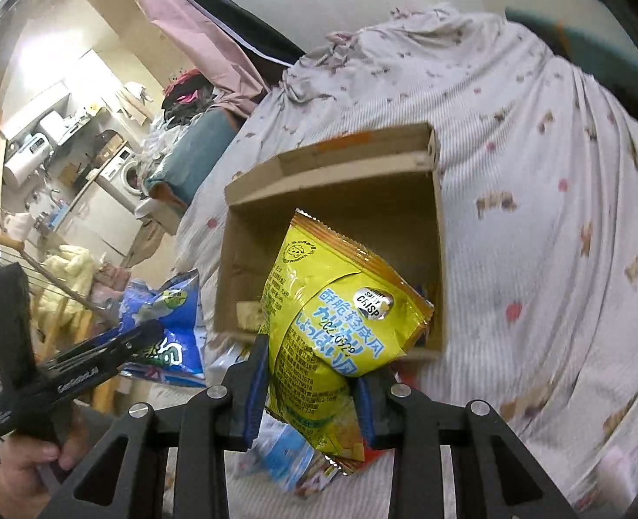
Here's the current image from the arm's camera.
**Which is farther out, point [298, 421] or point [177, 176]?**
point [177, 176]

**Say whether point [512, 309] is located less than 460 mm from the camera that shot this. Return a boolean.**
true

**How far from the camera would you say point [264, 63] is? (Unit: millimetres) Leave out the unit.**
1038

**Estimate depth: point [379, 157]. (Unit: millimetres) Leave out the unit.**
424

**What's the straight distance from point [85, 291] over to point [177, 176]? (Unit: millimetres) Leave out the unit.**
1862

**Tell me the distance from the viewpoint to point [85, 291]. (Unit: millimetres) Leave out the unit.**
1536

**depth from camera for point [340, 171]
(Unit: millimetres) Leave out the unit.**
346

